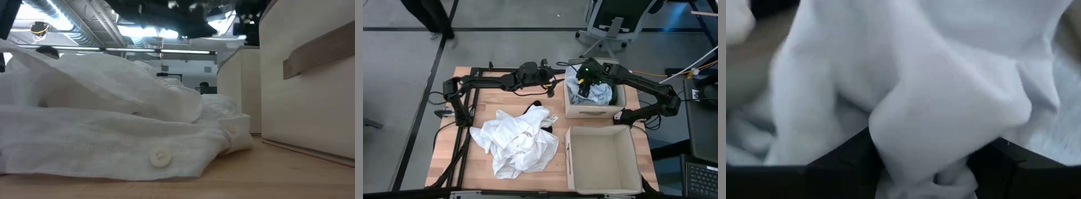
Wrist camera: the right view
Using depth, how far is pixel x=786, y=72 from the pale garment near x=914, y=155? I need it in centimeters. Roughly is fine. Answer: Estimated: 7 cm.
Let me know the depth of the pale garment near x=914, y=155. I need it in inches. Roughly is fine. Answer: 3 in.
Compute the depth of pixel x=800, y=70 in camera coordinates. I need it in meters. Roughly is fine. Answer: Roughly 0.08 m from the viewpoint.
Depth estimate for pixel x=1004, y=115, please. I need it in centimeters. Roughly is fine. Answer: Maybe 7 cm.
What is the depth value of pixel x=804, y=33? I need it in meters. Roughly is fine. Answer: Approximately 0.08 m.
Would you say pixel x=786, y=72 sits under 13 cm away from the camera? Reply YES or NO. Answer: YES
